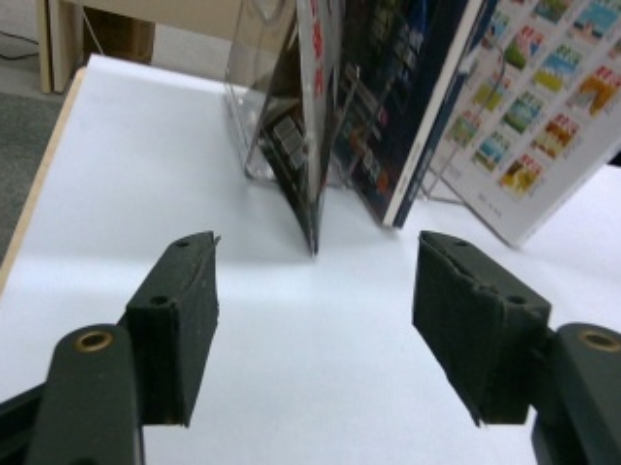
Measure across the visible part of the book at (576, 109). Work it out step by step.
Real size ~ 12.4 cm
Opposite edges: (504, 35), (616, 151)
Size in the image = sqrt((616 - 504)**2 + (151 - 35)**2) = 161 px
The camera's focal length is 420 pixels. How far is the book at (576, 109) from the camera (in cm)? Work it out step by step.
Depth = focal length * real size / size in the image = 420 * 12.4 / 161 = 32.3 cm
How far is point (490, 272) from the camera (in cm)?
8.2
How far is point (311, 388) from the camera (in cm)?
19.7
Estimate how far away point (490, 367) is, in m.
0.074
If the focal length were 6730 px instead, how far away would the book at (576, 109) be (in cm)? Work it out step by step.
Depth = focal length * real size / size in the image = 6730 * 12.4 / 161 = 518.3 cm
